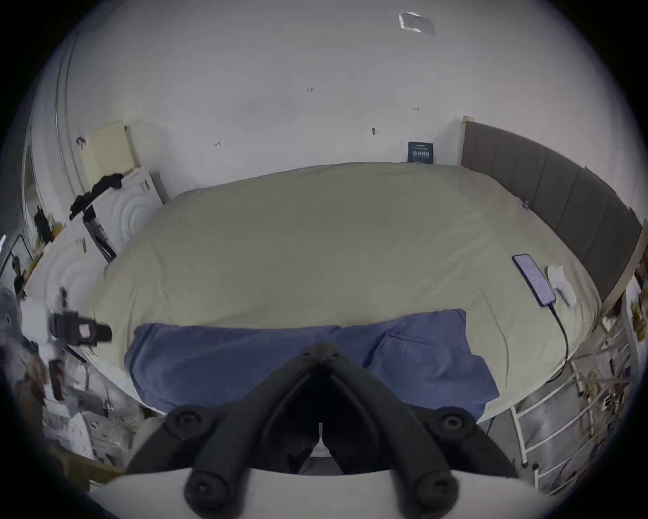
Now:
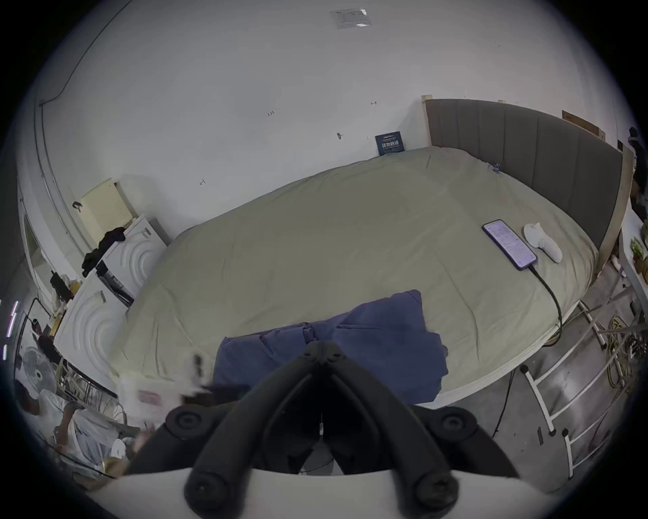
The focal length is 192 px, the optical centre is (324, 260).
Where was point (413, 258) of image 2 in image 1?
[453, 274]
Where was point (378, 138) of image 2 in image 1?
[411, 144]
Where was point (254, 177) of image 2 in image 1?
[275, 152]
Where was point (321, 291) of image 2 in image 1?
[353, 291]
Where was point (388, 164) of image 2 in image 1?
[418, 172]
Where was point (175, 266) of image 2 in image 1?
[169, 226]
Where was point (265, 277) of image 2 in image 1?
[280, 260]
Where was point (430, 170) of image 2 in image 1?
[463, 190]
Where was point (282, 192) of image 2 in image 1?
[303, 174]
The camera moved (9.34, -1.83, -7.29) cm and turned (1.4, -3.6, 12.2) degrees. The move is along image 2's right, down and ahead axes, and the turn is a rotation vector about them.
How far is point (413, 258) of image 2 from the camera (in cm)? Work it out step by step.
In image 1: (453, 274)
Lens distortion: too large to triangulate
Depth ≈ 39.9 cm
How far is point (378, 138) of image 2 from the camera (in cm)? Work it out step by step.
In image 1: (411, 144)
Lens distortion: too large to triangulate
Depth ≈ 103.0 cm
